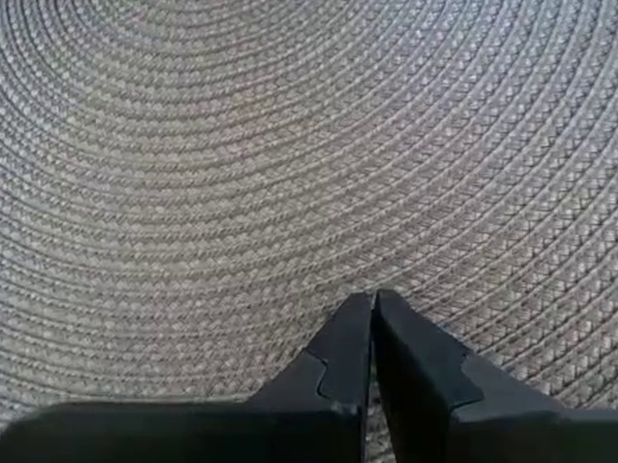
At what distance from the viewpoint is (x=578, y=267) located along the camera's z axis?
0.106 m

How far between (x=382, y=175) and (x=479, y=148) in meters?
0.027

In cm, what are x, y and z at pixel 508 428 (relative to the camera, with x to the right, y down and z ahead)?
(1.8, 1.8, 4.0)

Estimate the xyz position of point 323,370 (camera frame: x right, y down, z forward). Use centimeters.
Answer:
(0.2, 2.1, 6.7)

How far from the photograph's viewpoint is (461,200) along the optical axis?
0.116 meters

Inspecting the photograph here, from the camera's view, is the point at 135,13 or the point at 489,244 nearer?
the point at 489,244

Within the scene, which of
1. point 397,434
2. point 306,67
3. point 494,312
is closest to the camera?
point 397,434

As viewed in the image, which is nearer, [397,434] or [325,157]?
[397,434]

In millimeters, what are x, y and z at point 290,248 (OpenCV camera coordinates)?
(-5, 4, 119)

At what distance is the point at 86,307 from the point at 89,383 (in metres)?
0.020

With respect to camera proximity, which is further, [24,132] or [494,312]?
[24,132]

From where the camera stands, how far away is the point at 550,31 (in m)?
0.125

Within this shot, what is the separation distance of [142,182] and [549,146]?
0.364ft

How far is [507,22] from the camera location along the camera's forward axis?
0.128 m

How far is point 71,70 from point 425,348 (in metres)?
0.136

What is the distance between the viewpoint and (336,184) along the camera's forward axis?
0.402 ft

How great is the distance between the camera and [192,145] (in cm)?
13.0

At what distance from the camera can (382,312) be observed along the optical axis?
0.300 ft

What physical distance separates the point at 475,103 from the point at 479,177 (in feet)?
0.071

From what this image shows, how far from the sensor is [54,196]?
0.434 feet

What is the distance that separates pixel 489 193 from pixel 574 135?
2.7cm

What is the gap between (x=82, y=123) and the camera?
138 millimetres

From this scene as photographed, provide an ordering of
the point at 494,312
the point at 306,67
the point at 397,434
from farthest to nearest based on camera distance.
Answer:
the point at 306,67 → the point at 494,312 → the point at 397,434
